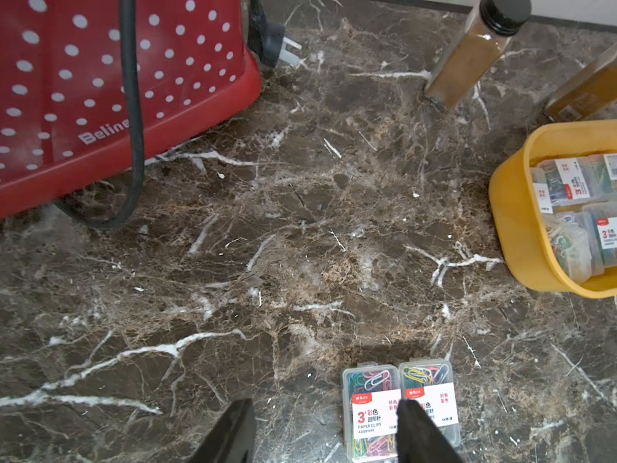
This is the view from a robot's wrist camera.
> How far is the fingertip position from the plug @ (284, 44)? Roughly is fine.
~31 centimetres
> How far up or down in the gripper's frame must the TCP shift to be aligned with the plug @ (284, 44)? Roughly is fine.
up: 13 centimetres
